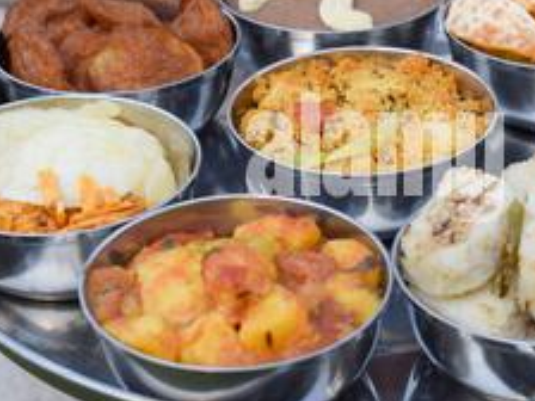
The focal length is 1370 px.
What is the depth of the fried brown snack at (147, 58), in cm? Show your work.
Edges: (74, 72), (204, 67)
Physical size ≈ 5.2 cm
Size in the image = √((204 − 74)² + (72 − 67)²) = 130 px
Distance = focal length × physical size ÷ size in the image = 1370 × 5.2 ÷ 130 = 54.8 cm
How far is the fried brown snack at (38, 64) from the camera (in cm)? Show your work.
Edges: (7, 38), (70, 88)
Physical size ≈ 3.2 cm
Size in the image = √((70 − 7)² + (88 − 38)²) = 80 px
Distance = focal length × physical size ÷ size in the image = 1370 × 3.2 ÷ 80 = 54.8 cm
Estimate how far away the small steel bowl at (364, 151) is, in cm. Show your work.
Edges: (230, 139), (503, 139)
Physical size ≈ 10.1 cm
Size in the image = 503 − 230 = 273 px
Distance = focal length × physical size ÷ size in the image = 1370 × 10.1 ÷ 273 = 50.7 cm
